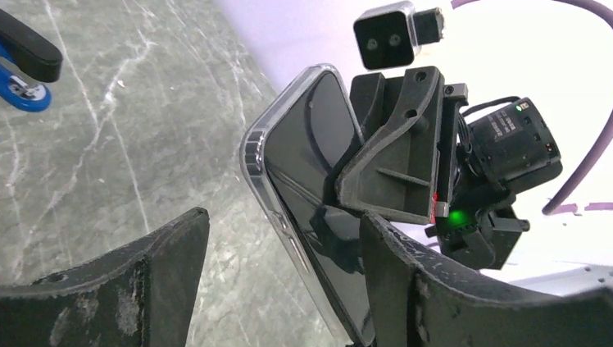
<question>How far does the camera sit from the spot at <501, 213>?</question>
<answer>33.0 centimeters or so.</answer>
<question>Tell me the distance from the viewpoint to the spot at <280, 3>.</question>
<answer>That's 71.4 centimeters.</answer>
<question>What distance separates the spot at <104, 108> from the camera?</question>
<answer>I'd estimate 38.1 centimeters.</answer>
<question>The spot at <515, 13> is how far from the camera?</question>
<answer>I'd estimate 57.9 centimeters.</answer>
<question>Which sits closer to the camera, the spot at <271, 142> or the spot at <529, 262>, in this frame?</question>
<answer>The spot at <271, 142>, I think.</answer>
